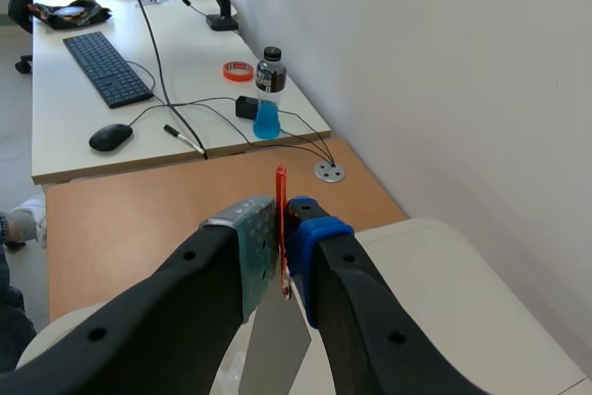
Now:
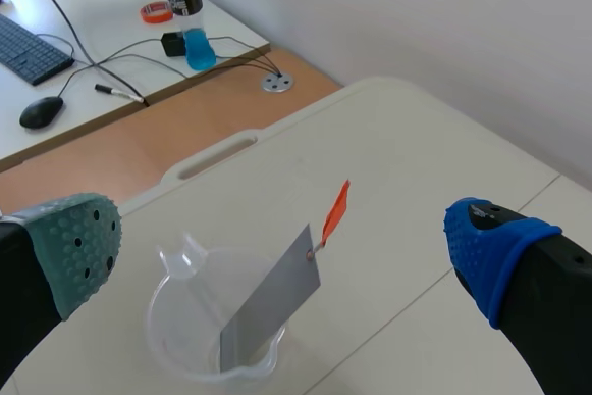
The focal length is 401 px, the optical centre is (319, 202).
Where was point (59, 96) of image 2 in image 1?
[130, 126]
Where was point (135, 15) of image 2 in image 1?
[217, 68]
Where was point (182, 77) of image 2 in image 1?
[245, 140]
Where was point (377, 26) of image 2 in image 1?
[438, 158]
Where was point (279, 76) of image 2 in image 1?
[332, 165]
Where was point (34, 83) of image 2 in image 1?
[111, 106]
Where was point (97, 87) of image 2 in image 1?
[166, 127]
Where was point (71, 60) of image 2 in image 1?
[150, 95]
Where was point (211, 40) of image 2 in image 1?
[280, 113]
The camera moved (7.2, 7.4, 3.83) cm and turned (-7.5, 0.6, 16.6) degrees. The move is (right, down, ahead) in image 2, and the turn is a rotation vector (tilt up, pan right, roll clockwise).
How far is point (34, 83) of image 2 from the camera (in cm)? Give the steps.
In image 1: (111, 106)
Lens distortion: too large to triangulate
Depth ~ 92.0 cm
